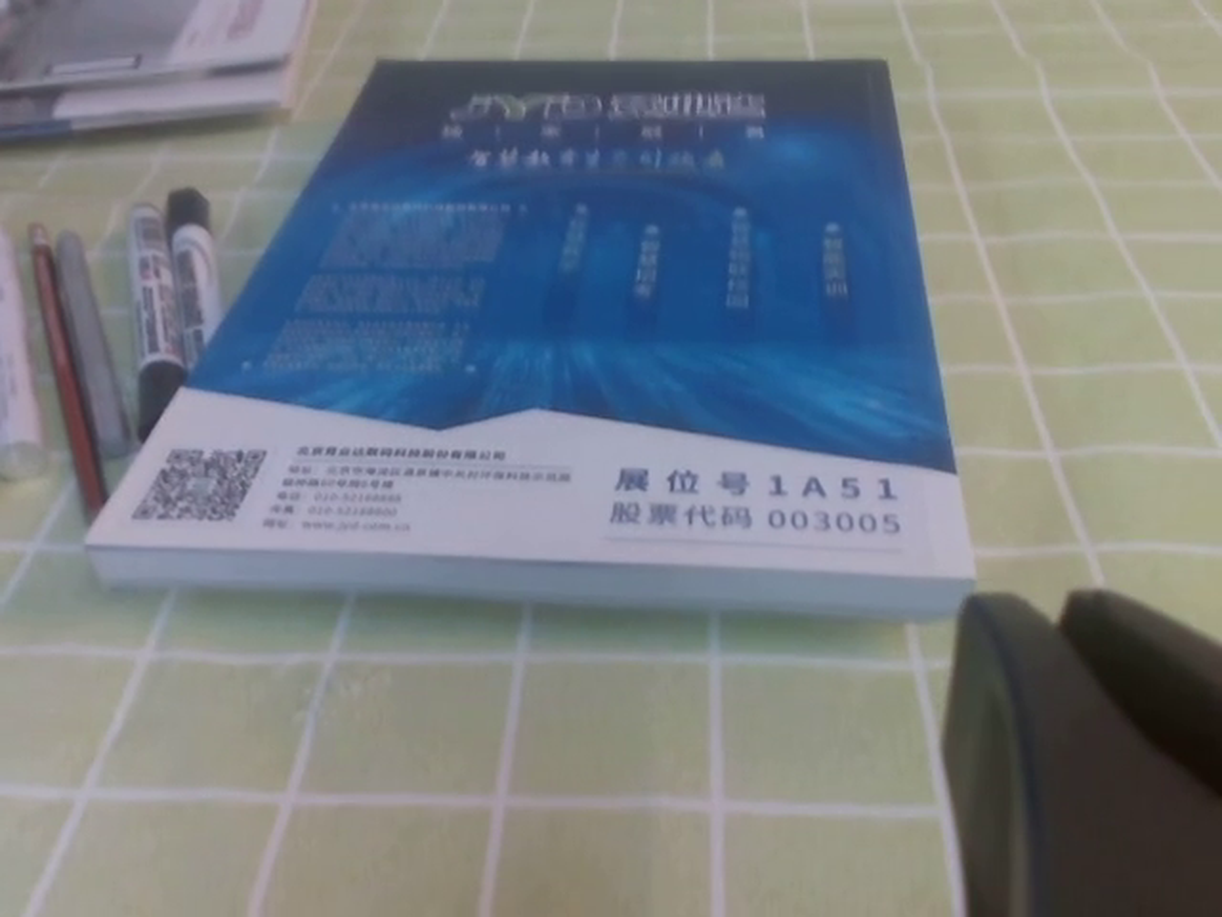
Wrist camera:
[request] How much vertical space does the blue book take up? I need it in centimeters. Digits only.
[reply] 3.3
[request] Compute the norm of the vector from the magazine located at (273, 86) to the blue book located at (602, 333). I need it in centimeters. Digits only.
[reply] 26.2
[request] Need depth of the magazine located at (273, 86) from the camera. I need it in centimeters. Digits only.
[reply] 51.5
